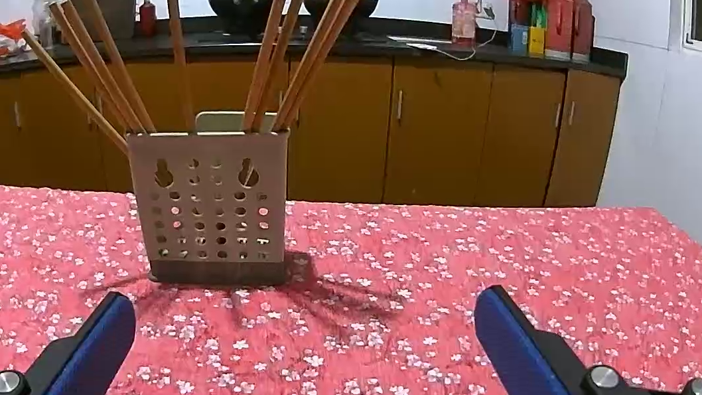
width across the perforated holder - 13 centimetres
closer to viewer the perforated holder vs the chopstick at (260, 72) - The chopstick
